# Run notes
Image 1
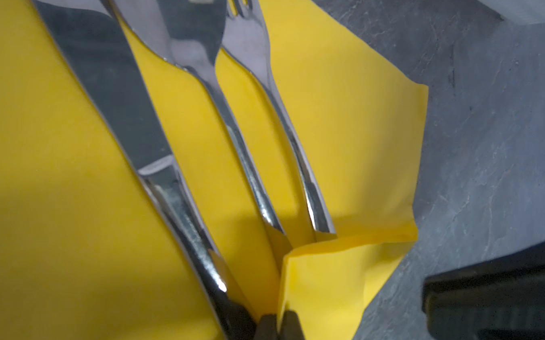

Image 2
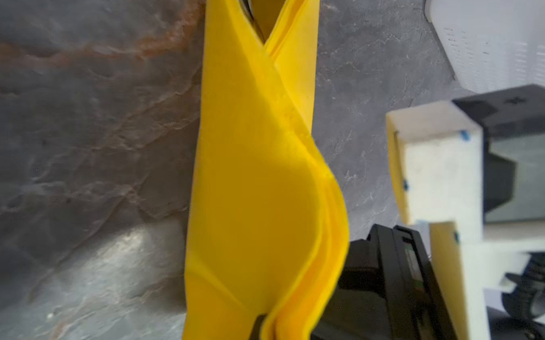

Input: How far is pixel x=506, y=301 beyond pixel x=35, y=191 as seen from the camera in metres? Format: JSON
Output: {"estimate_m": 0.026}
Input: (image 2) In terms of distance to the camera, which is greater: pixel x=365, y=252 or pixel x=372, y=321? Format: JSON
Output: {"estimate": "pixel x=365, y=252"}
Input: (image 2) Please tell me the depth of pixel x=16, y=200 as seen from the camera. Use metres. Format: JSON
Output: {"estimate_m": 0.082}
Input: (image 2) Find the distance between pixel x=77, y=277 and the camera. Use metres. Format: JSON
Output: {"estimate_m": 0.099}
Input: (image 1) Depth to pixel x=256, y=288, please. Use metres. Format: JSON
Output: {"estimate_m": 0.102}
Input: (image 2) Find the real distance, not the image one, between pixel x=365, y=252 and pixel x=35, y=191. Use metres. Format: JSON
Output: {"estimate_m": 0.133}
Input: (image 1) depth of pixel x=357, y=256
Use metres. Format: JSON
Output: {"estimate_m": 0.118}
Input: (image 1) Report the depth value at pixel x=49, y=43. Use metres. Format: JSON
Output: {"estimate_m": 0.068}
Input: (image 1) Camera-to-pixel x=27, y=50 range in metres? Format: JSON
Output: {"estimate_m": 0.066}
